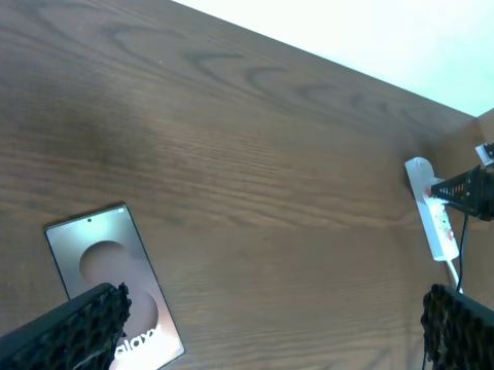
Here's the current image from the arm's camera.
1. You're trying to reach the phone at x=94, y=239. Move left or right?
Left
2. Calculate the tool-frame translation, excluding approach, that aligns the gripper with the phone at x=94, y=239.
Left 17.5 centimetres, down 11.5 centimetres
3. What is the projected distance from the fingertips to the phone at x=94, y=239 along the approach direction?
19.2 centimetres
